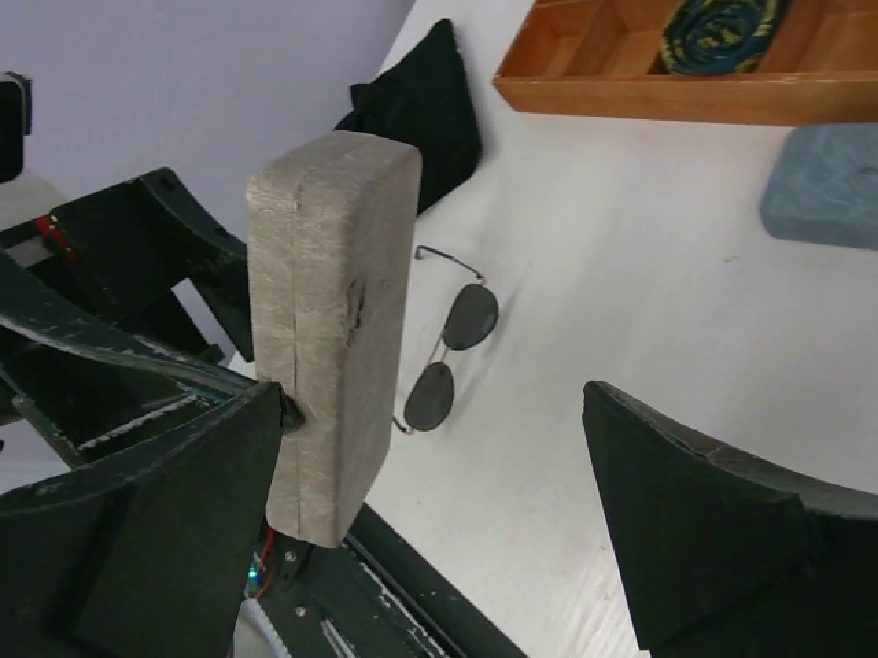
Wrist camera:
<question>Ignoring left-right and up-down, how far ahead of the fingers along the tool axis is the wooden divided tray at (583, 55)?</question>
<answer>Around 41.9 centimeters.</answer>
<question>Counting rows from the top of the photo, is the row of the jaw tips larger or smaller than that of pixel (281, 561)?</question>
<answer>Smaller.</answer>
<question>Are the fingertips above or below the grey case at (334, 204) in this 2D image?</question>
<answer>Below.</answer>
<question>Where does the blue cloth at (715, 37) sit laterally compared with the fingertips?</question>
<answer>20.4 centimeters to the right.</answer>
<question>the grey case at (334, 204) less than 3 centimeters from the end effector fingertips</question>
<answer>No.</answer>
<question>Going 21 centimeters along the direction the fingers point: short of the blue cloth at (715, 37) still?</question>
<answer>Yes.</answer>
